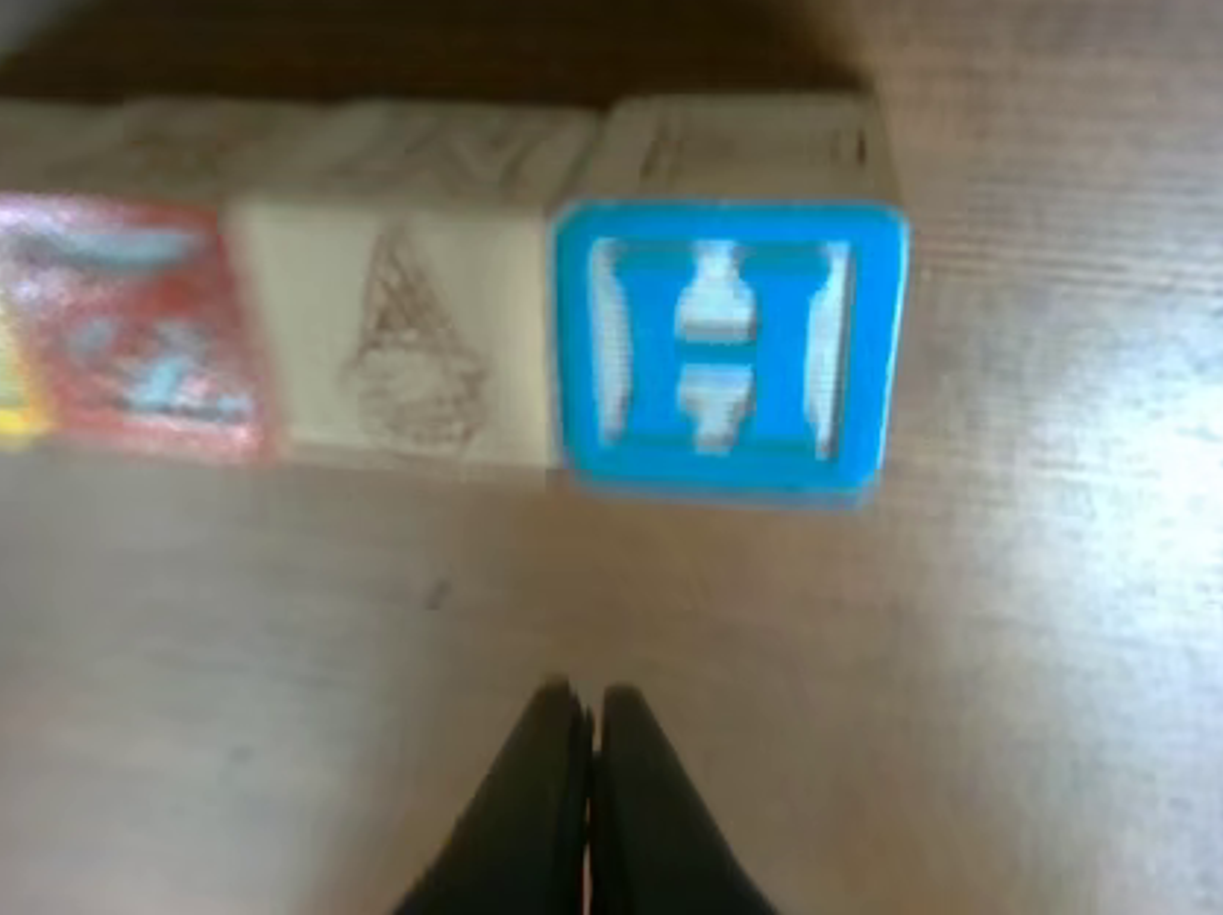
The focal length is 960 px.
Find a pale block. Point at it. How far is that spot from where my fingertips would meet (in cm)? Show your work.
Where the fingertips would meet: pixel (581, 733), depth ≈ 9.5 cm
Pale block: pixel (394, 215), depth ≈ 8.8 cm
Ahead = object depth - fingertip depth = 8.8 - 9.5 = -0.7 cm
Right of the fingertips ≈ -1.7 cm
Down from the fingertips ≈ -5.0 cm
Straight-line distance = sqrt(ahead^2 + right^2 + down^2) = sqrt((-0.7)^2 + (-1.7)^2 + (-5.0)^2) = 5.3 cm
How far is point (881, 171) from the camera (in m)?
0.085
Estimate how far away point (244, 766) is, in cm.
20.2
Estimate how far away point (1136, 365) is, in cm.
11.3
